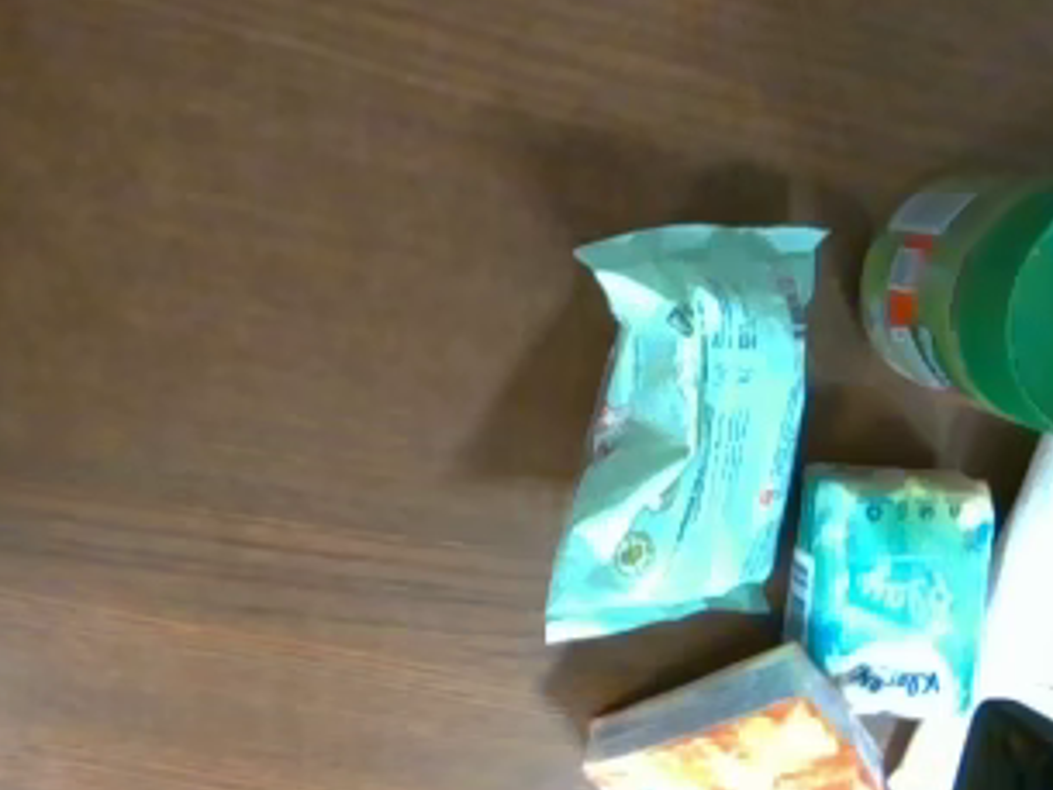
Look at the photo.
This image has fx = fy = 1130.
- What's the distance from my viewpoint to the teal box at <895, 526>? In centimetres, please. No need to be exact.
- From the viewpoint of this photo, the teal box at <895, 526> is 33 centimetres away.
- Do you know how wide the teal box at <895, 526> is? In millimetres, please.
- The teal box at <895, 526> is approximately 56 millimetres in width.
